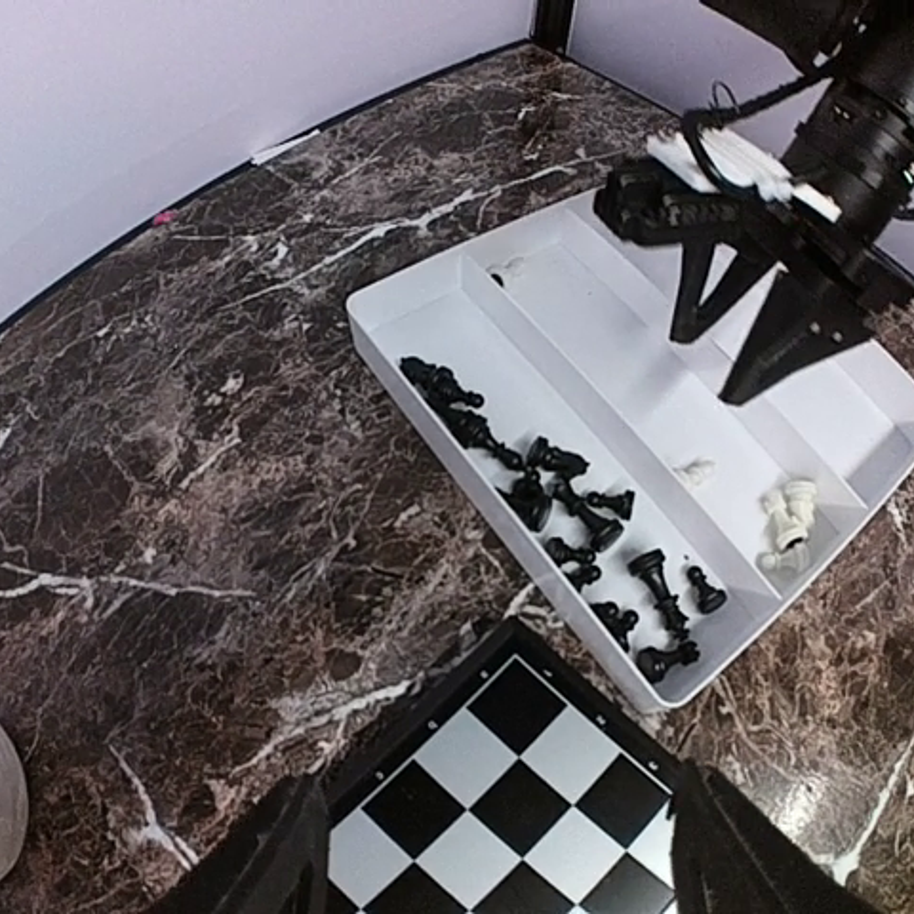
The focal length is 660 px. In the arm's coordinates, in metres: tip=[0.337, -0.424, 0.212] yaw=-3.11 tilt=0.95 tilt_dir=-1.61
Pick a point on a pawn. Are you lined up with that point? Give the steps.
Pawn: at (655, 661)
Where the gripper would land if lowered straight down: (463, 804)
Offset right in the picture ≈ 0.088 m
Offset up in the picture ≈ 0.061 m
Picture right, in the arm's axes = (cos(yaw), sin(yaw)) = (cos(-3.11), sin(-3.11)) = (-1.000, -0.032)
Picture up, in the arm's axes = (-sin(yaw), cos(yaw)) = (0.032, -1.000)
Move = offset right · picture right + offset up · picture up = 0.088 · (-1.000, -0.032) + 0.061 · (0.032, -1.000) = (-0.086, -0.064) m
Target = tip + move = (0.337, -0.424) + (-0.086, -0.064) = (0.251, -0.488) m
Length of the move = √((-0.086)² + (-0.064)²) = 0.107 m
Lined up (within 0.02 m)? 0.107 ≥ 0.02, so no
